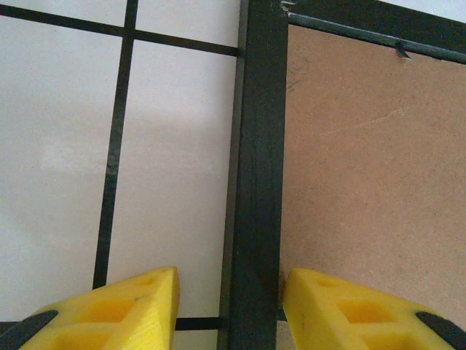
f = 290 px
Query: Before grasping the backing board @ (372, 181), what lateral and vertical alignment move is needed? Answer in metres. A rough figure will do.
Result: Right by 0.06 m, up by 0.02 m.
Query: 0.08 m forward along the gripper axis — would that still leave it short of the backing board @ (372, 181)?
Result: No.
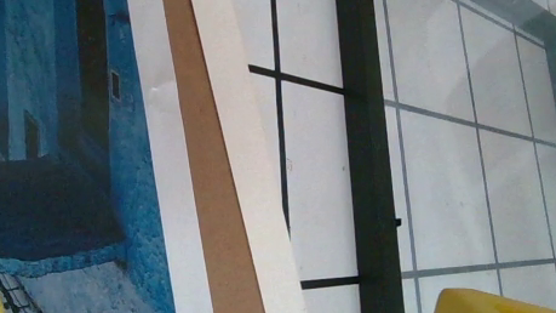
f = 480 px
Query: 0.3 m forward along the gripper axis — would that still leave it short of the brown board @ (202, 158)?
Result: No.
